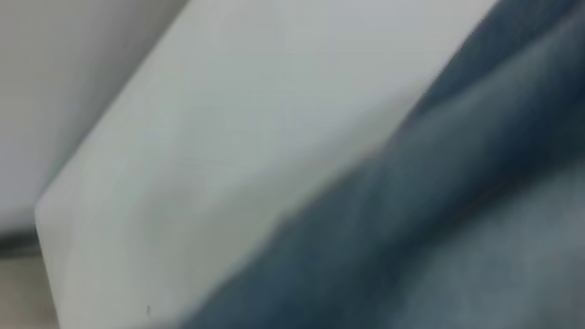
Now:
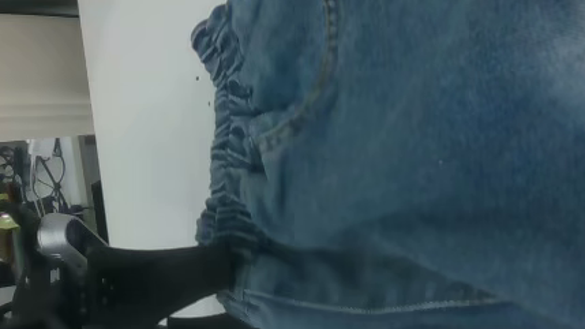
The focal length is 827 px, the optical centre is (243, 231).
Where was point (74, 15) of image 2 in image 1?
[38, 253]
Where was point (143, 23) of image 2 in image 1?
[99, 262]
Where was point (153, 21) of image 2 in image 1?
[107, 259]
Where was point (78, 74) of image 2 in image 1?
[48, 306]
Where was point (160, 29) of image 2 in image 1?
[113, 267]
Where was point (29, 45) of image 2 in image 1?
out of view
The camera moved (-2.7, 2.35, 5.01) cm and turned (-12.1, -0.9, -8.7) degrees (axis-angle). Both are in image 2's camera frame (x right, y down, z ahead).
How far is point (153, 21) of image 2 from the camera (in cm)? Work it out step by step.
Match in image 1: (107, 259)
Lens distortion: small
With the camera's turn undone = (107, 259) rotated by (12.1, 0.9, 8.7) degrees = (129, 63)
Parallax in y = 63 - 21 = 42 px
Pixels from centre = 63 - 231 = -168 px
Depth = (focal length × move down - pixels from centre × move ahead) / parallax = (827 × 2.35 - (-168) × 5.01) / 42 = (1943.45 - (-841.68)) / 42 = 2785.13 / 42 = 66.3 cm
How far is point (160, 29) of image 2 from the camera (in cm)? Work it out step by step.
Match in image 1: (113, 267)
Lens distortion: small
With the camera's turn undone = (113, 267) rotated by (12.1, 0.9, 8.7) degrees = (134, 72)
Parallax in y = 72 - 29 = 43 px
Pixels from centre = 72 - 231 = -159 px
Depth = (focal length × move down - pixels from centre × move ahead) / parallax = (827 × 2.35 - (-159) × 5.01) / 43 = (1943.45 - (-796.59)) / 43 = 2740.04 / 43 = 63.7 cm
